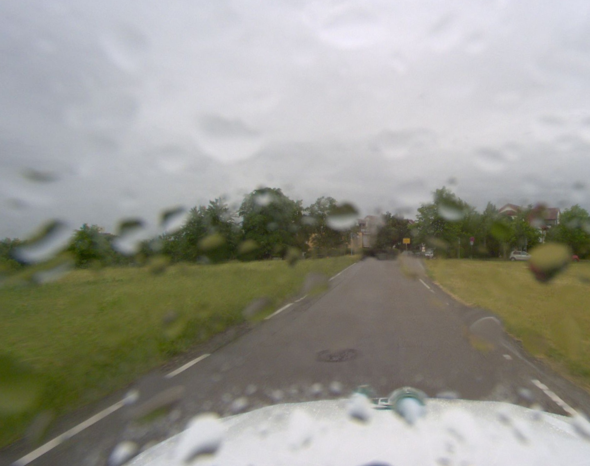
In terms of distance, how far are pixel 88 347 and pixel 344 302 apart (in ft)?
25.1

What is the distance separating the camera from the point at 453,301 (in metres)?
11.0

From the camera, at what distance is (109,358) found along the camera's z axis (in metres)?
5.45

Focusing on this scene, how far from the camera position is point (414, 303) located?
1067 centimetres

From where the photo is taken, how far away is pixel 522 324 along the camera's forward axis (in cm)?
689

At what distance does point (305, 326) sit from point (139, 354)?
313 cm

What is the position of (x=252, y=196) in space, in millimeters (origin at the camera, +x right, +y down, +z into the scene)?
(-5165, -4884, 57116)

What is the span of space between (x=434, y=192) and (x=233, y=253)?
28431 millimetres

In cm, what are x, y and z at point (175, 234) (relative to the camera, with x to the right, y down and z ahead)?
(-1679, 26, 6394)

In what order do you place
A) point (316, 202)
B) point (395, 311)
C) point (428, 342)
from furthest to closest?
point (316, 202) > point (395, 311) > point (428, 342)

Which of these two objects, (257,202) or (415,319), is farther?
(257,202)

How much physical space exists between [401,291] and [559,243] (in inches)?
2028

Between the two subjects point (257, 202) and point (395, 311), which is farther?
point (257, 202)

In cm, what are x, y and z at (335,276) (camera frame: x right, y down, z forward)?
(237, 244, 2243)

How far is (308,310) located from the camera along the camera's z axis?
10.6 metres

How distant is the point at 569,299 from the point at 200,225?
48387 millimetres

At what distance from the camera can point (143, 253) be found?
184 ft

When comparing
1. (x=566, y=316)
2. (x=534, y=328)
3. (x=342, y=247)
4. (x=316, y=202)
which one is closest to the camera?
(x=534, y=328)

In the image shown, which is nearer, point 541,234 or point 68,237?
point 541,234

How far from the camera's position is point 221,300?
29.6 ft

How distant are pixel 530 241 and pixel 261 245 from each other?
42.7 metres

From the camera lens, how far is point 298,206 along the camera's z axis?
64475mm

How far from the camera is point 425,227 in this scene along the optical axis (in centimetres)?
5095
